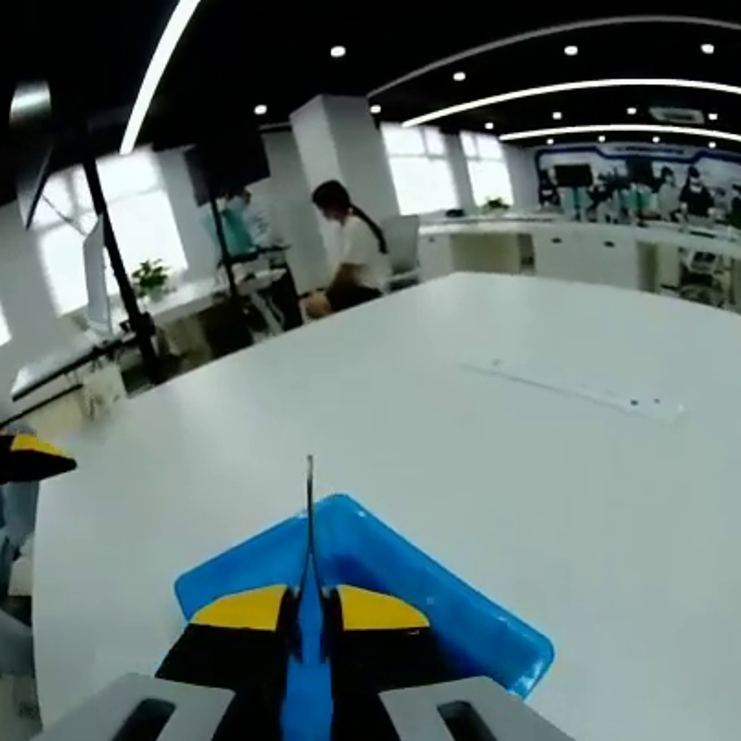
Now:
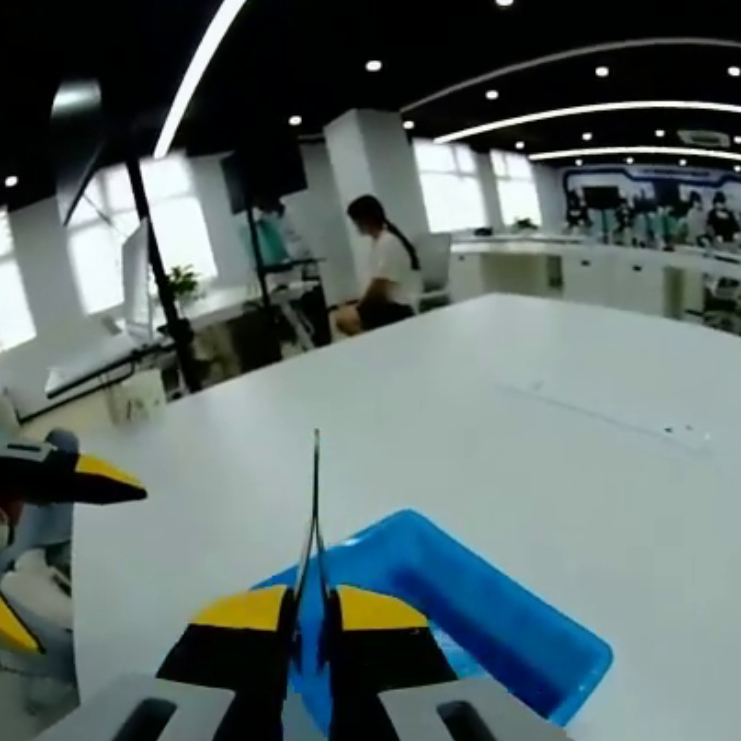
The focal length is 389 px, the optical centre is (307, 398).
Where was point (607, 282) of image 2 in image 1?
[580, 258]
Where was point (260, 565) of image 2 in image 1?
[207, 555]
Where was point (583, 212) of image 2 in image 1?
[555, 190]
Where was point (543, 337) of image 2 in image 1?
[506, 314]
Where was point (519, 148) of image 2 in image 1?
[489, 128]
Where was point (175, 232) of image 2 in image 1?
[143, 227]
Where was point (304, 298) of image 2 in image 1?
[273, 287]
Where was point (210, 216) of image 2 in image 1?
[178, 209]
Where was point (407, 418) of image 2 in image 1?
[360, 401]
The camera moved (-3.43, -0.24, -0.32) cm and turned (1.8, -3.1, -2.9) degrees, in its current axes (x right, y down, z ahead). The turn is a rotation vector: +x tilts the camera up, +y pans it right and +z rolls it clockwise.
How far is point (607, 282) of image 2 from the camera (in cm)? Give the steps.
Match in image 1: (580, 258)
Lens distortion: too large to triangulate
Depth ≈ 183.0 cm
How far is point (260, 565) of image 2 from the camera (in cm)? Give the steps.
Match in image 1: (207, 555)
Lens distortion: too large to triangulate
Depth ≈ 29.5 cm
